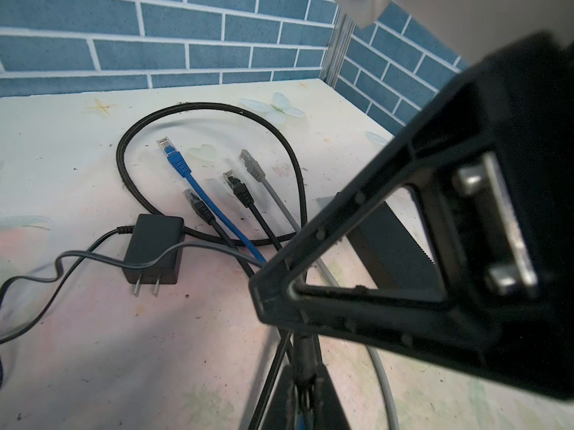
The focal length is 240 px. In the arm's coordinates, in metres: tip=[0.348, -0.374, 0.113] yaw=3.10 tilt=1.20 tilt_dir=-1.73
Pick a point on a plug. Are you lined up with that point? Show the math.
Plug: pixel (157, 232)
Going straight down, the gripper lands at: (300, 375)
Gap right in the image ≈ -0.100 m
Gap up in the image ≈ 0.110 m
Image right, in the arm's axes = (cos(yaw), sin(yaw)) = (cos(3.10), sin(3.10)) = (-0.999, 0.042)
Image up, in the arm's axes = (-sin(yaw), cos(yaw)) = (-0.042, -0.999)
Move = gap right × image right + gap up × image up = -0.100 × (-0.999, 0.042) + 0.110 × (-0.042, -0.999) = (0.095, -0.114) m
New position = tip + move = (0.348, -0.374) + (0.095, -0.114) = (0.443, -0.488) m
Distance to move = √(0.095² + (-0.114)²) = 0.148 m
Lined up (within 0.02 m)? 0.148 ≥ 0.02, so no
